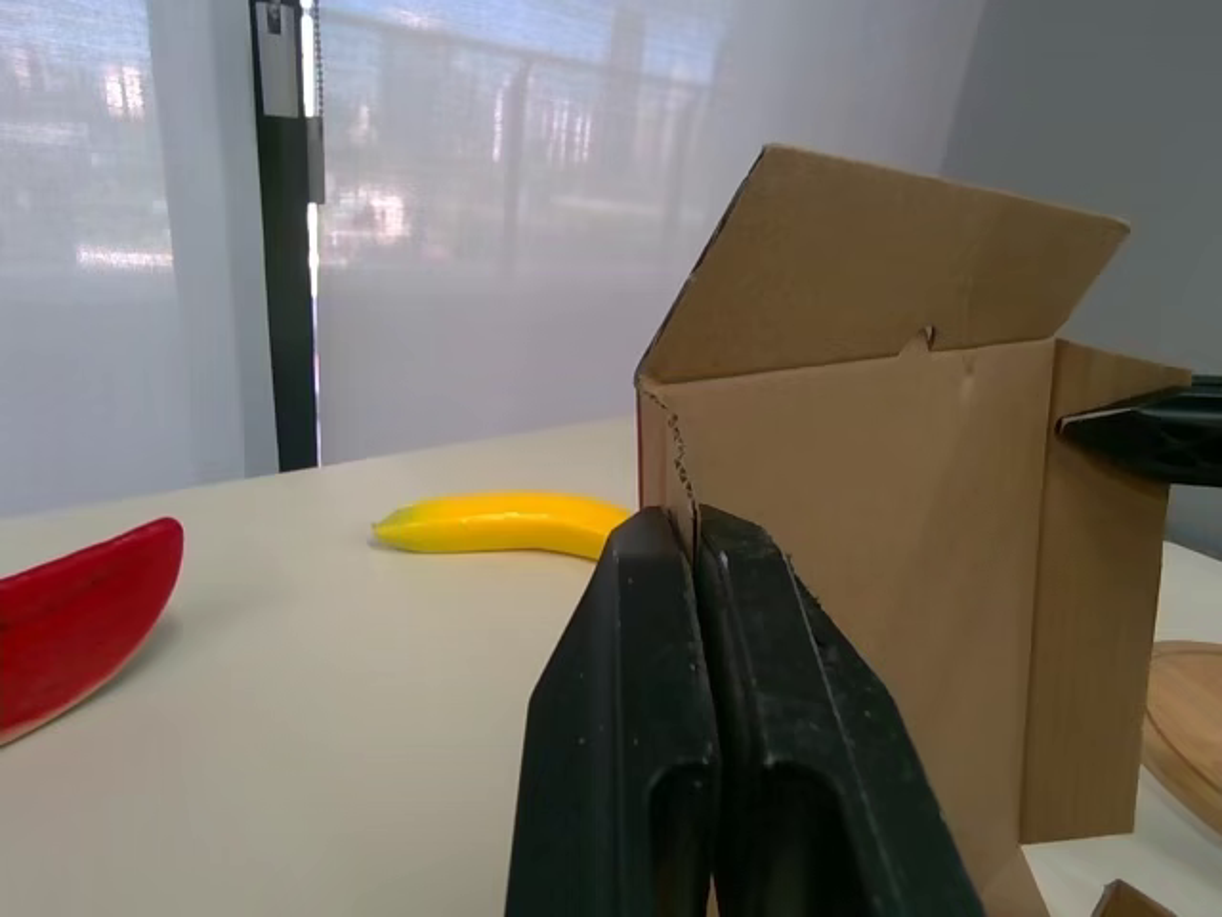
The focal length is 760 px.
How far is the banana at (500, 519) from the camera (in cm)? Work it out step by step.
True span ≈ 3.6 cm
Opposite edges: (499, 549), (501, 491)
Span in the image = √((501 − 499)² + (549 − 491)²) = 58 px
Depth = focal length × true span / span in the image = 760 × 3.6 / 58 = 47.2 cm
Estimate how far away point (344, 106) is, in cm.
63.6
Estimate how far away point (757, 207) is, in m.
0.10
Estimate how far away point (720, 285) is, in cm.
10.4
